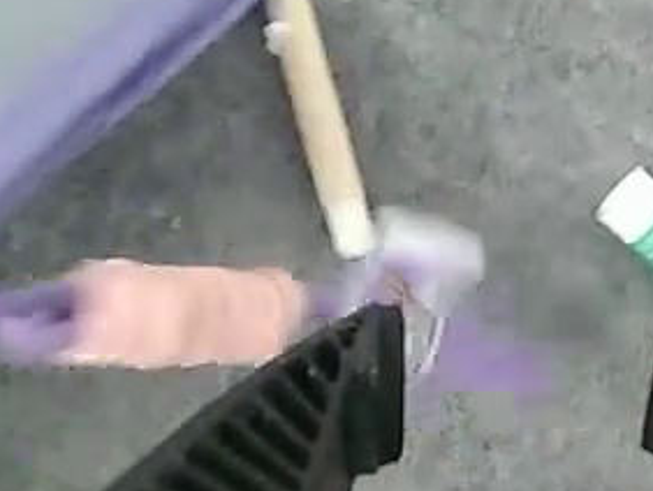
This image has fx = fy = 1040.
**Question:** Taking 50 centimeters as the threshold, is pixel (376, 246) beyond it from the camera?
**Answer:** no

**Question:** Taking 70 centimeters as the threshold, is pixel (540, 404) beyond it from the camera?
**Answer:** no

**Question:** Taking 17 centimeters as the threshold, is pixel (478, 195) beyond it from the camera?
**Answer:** yes

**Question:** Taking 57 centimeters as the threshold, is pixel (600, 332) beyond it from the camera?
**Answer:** no

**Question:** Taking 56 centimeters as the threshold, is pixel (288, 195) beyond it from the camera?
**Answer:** no

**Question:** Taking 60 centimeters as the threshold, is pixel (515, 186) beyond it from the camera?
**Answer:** no

